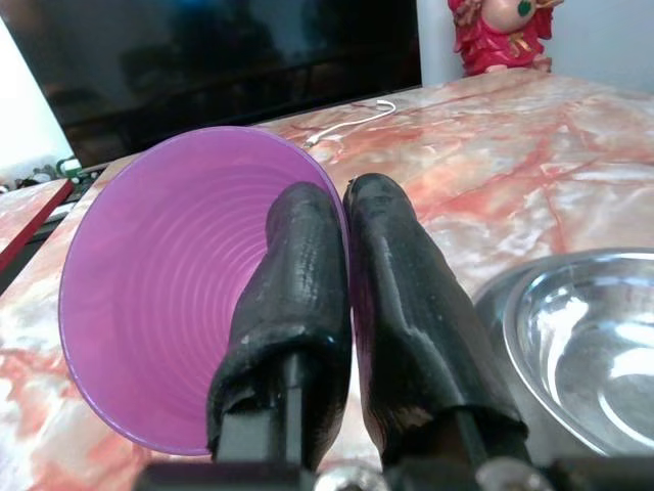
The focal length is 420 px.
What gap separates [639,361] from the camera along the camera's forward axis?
0.22 meters

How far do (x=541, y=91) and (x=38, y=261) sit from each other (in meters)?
0.81

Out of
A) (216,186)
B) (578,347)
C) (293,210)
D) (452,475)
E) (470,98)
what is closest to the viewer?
(452,475)

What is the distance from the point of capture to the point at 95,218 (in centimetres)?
10.7

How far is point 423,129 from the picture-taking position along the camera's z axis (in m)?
0.64

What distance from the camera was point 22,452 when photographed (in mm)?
257

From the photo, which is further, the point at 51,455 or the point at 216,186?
the point at 51,455

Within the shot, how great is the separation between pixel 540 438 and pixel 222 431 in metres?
0.16

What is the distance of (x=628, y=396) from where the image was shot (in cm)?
20.9

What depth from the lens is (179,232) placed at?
0.411 feet

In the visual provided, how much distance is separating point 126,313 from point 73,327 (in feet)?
0.05

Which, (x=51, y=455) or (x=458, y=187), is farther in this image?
(x=458, y=187)

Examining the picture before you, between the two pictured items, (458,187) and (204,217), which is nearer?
(204,217)

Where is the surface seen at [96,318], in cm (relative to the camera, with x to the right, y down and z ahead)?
(-5.8, 2.0, 10.5)

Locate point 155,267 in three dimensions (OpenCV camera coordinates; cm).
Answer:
(-4.9, 0.8, 12.1)

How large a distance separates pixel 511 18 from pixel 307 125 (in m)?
0.73

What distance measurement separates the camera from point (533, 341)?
0.21 meters

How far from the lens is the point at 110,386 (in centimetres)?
9.4

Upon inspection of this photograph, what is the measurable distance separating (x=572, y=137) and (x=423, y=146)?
18.6 cm

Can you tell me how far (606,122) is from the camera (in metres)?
0.54

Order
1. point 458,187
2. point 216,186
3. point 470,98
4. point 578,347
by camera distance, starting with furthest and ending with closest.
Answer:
point 470,98 > point 458,187 > point 578,347 > point 216,186

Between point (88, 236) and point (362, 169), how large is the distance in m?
0.47

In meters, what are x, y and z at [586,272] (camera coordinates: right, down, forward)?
(0.153, 0.019, 0.235)
